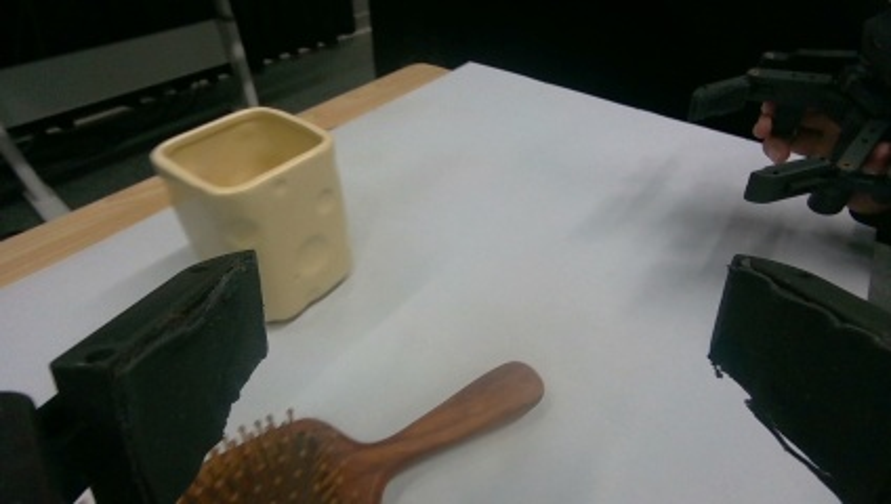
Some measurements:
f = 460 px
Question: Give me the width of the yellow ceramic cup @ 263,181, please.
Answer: Best guess: 0.099 m.

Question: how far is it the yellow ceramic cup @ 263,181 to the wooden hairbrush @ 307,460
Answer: Close to 0.143 m.

